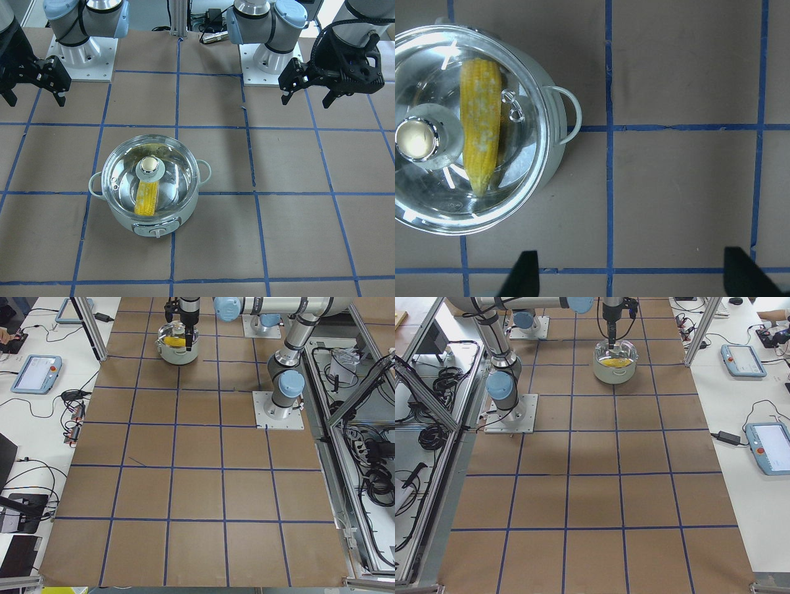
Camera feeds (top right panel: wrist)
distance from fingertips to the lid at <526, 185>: 23.2 cm
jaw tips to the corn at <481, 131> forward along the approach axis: 23.8 cm
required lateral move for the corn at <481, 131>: Left
